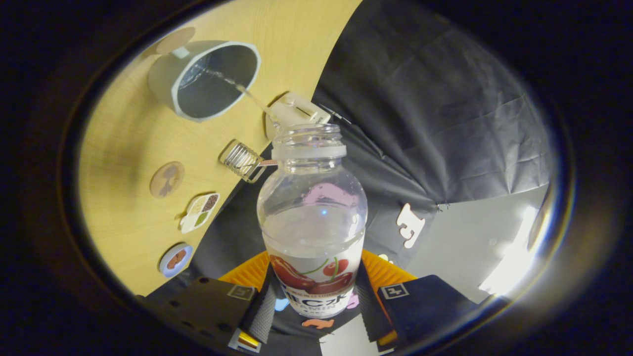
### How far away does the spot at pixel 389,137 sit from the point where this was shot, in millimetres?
936 mm.

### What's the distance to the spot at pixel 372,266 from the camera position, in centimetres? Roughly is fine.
10 cm.

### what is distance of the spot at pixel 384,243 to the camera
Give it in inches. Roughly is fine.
38 in.

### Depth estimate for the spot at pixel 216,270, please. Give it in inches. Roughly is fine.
24 in.

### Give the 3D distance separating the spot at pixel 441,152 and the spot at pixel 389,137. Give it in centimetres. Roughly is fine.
37 cm.

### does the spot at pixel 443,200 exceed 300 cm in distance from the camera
Nope.

